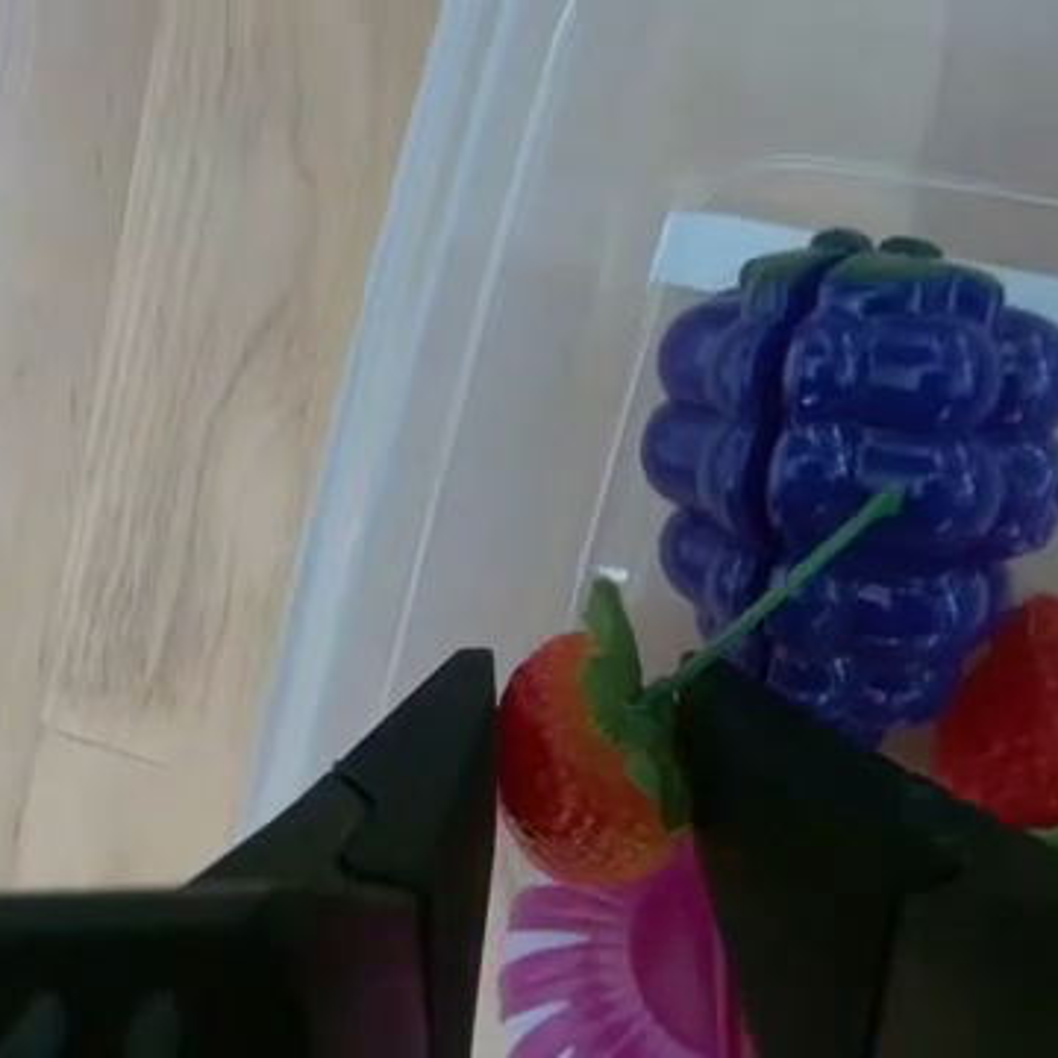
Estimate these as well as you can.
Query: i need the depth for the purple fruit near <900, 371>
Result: 9.5 centimeters.
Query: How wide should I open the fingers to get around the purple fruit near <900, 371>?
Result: 1.1 centimeters.
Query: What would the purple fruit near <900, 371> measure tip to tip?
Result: 2.1 centimeters.
